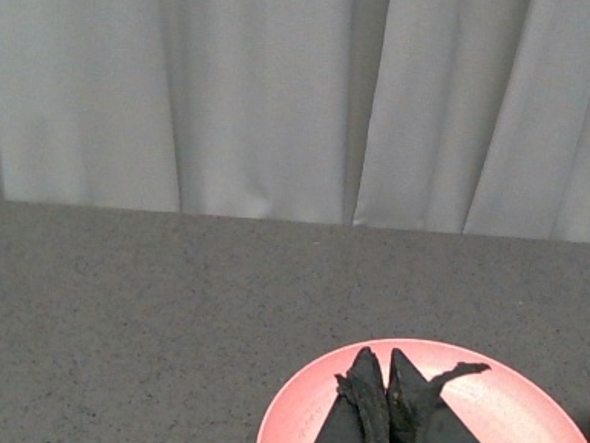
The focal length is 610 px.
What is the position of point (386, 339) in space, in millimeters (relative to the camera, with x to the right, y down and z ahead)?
(81, 104, 533)

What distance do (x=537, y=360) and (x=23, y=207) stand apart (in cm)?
56.9

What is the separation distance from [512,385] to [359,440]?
0.422 m

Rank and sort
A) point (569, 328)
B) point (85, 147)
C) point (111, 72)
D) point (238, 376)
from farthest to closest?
1. point (85, 147)
2. point (111, 72)
3. point (569, 328)
4. point (238, 376)

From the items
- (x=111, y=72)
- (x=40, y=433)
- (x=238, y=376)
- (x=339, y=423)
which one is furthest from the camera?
(x=111, y=72)

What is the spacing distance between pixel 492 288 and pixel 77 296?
40.3cm

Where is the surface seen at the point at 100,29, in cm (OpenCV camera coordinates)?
(-18.8, -18.5, 60.8)

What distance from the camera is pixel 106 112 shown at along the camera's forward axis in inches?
25.73

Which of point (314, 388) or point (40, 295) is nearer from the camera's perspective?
point (314, 388)

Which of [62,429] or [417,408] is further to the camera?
[62,429]

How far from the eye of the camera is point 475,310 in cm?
57.5

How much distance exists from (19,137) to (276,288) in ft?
1.098

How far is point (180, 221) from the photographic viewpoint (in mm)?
693

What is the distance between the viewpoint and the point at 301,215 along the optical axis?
699mm

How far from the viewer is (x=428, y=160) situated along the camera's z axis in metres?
0.647

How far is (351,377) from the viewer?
0.088m

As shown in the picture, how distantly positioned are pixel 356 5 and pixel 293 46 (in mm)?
71

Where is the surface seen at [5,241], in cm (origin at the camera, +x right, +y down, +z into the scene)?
(-30.2, 2.1, 64.6)

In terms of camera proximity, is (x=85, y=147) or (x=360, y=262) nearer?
(x=360, y=262)

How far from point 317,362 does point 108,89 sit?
366 mm

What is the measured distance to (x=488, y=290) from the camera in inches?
23.76

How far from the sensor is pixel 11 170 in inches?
27.68

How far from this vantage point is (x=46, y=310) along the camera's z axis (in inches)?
21.80
